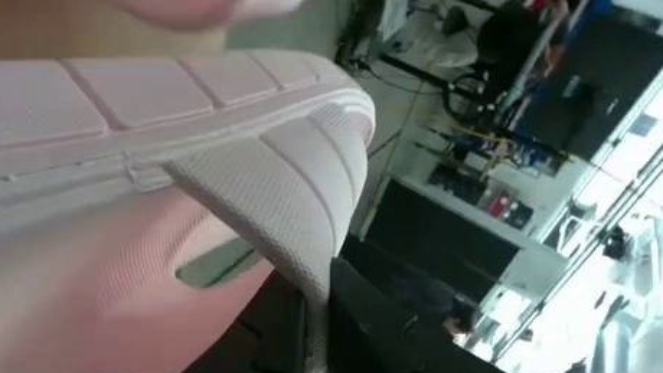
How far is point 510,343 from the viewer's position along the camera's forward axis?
4.51 meters

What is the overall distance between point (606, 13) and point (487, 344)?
3.13 m

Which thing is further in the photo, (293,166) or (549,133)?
(549,133)

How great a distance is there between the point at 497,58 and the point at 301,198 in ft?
10.07

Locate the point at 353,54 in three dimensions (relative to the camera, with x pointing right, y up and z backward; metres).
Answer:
(0.128, 0.820, -2.965)

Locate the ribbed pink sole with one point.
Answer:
(92, 114)

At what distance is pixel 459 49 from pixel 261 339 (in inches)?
129.96

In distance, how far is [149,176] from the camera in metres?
0.10

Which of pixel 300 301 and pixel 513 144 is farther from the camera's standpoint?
pixel 513 144

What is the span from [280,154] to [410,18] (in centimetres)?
324.6

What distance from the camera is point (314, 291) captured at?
0.09m

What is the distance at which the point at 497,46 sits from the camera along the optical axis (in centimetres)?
296.2

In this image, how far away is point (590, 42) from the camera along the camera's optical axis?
258.5 centimetres

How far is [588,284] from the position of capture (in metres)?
4.28

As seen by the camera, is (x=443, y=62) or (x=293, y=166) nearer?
(x=293, y=166)

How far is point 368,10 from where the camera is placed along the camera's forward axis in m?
2.87

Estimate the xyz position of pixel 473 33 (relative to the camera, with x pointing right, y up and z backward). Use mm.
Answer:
(869, 948, -3055)

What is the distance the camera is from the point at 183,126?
11.5 centimetres
